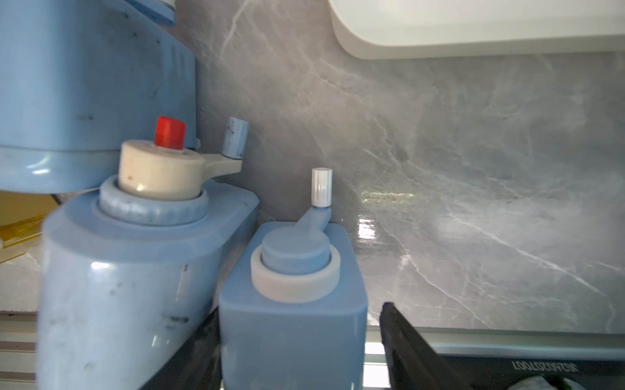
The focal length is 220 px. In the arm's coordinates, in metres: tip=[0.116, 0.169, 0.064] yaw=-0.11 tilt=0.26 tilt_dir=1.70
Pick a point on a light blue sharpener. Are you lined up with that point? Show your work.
Light blue sharpener: at (290, 270)
Spot straight below the gripper: (307, 315)
Error right in the picture: about -0.005 m
Error up in the picture: about 0.028 m
Picture right, in the arm's axes = (cos(yaw), sin(yaw)) = (cos(-0.11), sin(-0.11)) = (0.994, -0.110)
Picture up, in the arm's axes = (-sin(yaw), cos(yaw)) = (0.110, 0.994)
Move = error right * picture right + error up * picture up = -0.005 * (0.994, -0.110) + 0.028 * (0.110, 0.994) = (-0.002, 0.028) m
Target = tip + move = (0.116, 0.169) + (-0.002, 0.028) = (0.114, 0.197) m
Distance to move = sqrt((-0.002)^2 + 0.028^2) = 0.028 m
Lined up (within 0.02 m)? 0.028 >= 0.02, so no
